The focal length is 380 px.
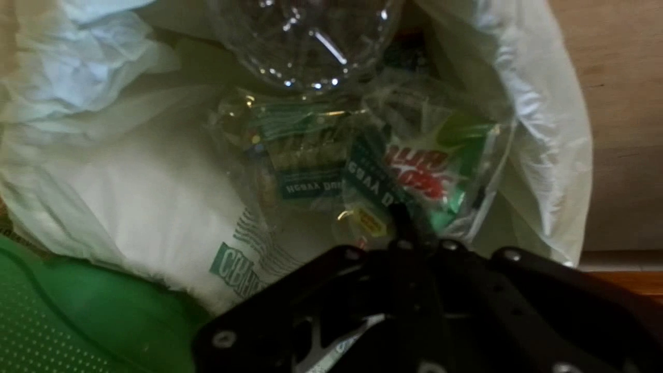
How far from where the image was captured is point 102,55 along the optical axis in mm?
116

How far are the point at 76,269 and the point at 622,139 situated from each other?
45.4cm

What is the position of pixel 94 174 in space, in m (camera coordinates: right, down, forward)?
(-0.100, -0.006, 0.158)

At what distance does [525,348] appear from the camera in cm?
7.5

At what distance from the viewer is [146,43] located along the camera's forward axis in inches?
5.14

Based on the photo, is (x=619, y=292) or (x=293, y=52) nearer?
(x=619, y=292)

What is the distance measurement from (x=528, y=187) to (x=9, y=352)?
22.0 cm

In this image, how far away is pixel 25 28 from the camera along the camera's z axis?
0.351 feet

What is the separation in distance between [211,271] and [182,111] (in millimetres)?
83

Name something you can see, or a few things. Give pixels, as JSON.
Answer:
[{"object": "clear wrapper", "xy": [422, 168]}]

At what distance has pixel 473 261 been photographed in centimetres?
11.7

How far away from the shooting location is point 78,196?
0.150m

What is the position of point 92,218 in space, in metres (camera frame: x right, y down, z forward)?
(-0.099, 0.012, 0.155)

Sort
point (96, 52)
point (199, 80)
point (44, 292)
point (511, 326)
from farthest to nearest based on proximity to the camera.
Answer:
point (199, 80) → point (44, 292) → point (96, 52) → point (511, 326)

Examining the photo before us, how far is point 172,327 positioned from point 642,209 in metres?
0.495

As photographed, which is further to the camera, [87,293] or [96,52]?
[87,293]

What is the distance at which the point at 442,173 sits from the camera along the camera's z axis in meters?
0.157

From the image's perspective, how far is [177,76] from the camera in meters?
0.179
